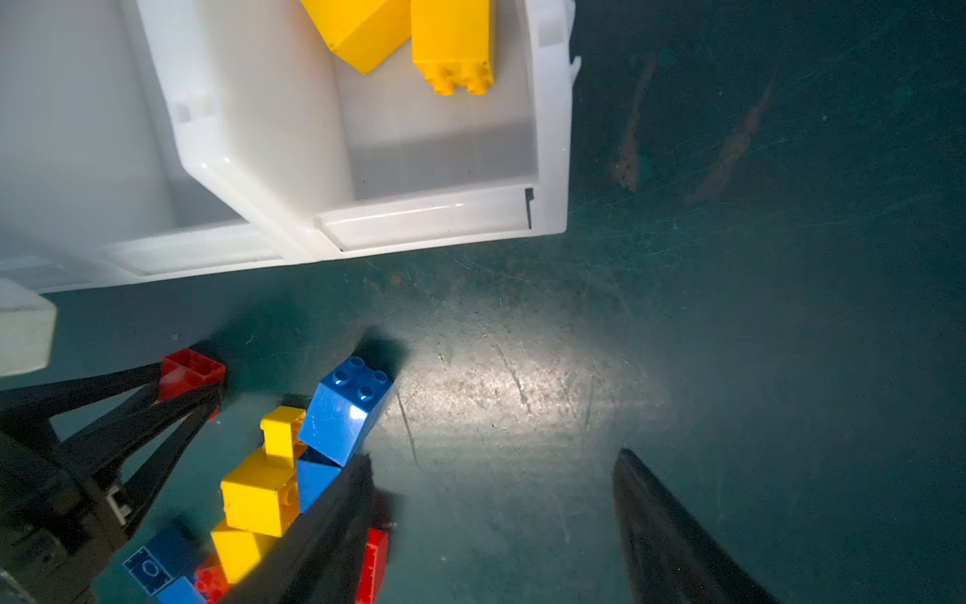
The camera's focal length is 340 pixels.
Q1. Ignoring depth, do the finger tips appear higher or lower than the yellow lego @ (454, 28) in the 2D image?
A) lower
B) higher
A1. A

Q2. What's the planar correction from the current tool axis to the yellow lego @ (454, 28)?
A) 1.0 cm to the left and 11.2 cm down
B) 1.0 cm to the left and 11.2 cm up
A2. B

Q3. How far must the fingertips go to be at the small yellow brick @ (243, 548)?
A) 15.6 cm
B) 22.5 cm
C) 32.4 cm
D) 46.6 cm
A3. B

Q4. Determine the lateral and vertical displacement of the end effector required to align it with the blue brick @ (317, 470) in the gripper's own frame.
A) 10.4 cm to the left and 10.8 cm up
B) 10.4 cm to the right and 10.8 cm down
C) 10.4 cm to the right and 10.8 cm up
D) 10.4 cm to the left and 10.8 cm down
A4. D

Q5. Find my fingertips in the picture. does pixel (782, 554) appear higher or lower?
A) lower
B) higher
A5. A

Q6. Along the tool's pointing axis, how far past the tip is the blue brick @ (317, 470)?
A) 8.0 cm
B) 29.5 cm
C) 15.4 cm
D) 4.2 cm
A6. A

